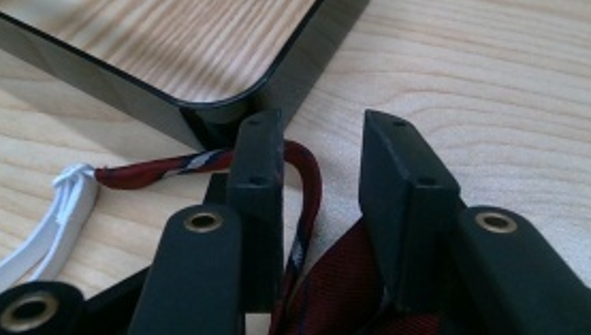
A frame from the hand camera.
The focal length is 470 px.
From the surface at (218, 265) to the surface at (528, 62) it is 12.8cm.
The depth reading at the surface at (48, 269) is 12.7cm.
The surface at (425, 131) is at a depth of 14.0cm.
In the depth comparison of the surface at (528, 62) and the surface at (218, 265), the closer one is the surface at (218, 265).
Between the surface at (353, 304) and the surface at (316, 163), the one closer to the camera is the surface at (353, 304).
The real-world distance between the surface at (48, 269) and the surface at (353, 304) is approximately 8.3cm.
